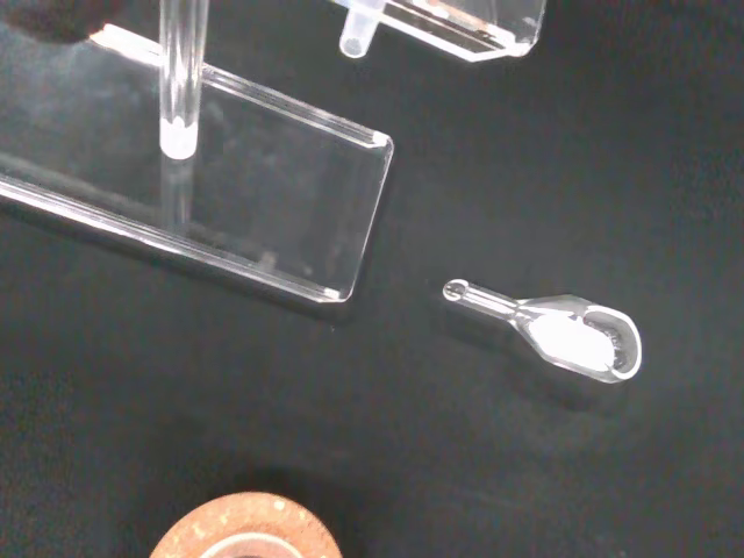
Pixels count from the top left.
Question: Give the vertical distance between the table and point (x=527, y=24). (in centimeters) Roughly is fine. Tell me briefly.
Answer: Its height is 18cm.

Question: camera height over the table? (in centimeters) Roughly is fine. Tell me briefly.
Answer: It's 32cm up.

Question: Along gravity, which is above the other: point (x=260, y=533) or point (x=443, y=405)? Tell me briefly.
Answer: Point (x=260, y=533) is higher.

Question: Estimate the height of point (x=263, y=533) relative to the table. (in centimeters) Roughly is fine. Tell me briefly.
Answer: It's 3cm up.

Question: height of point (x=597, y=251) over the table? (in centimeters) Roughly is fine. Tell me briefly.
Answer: It's 0cm up.

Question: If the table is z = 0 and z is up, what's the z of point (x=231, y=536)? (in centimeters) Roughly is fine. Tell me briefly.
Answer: It's 3cm up.

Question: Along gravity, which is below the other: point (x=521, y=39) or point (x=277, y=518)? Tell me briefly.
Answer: It's point (x=277, y=518).

